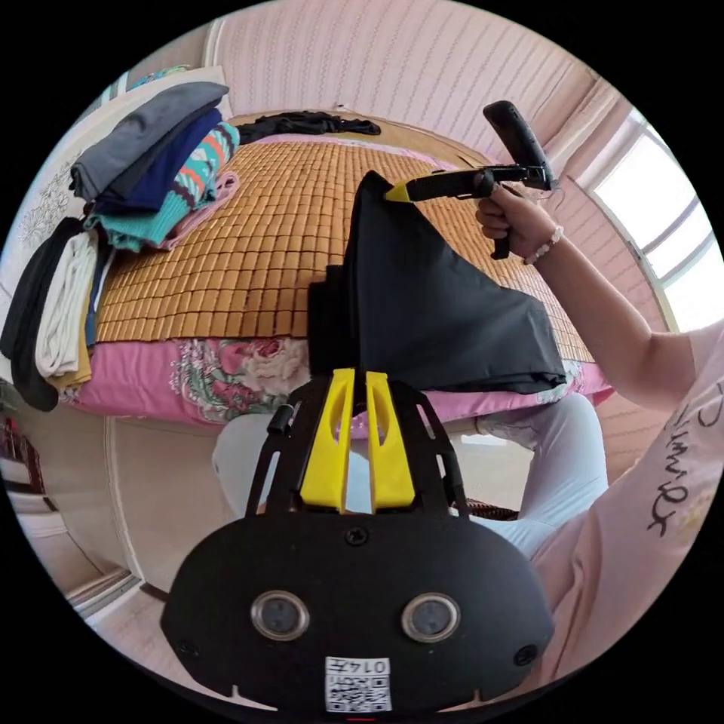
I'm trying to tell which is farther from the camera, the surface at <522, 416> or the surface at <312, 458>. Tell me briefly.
The surface at <522, 416> lies farther out.
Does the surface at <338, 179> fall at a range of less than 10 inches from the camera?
No.
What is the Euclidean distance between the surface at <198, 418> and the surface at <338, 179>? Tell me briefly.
About 23.3 inches, straight-line.
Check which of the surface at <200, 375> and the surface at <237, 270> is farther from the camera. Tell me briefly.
The surface at <237, 270> sits farther back.
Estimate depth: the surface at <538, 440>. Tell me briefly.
It's roughly 15.2 inches from the lens.
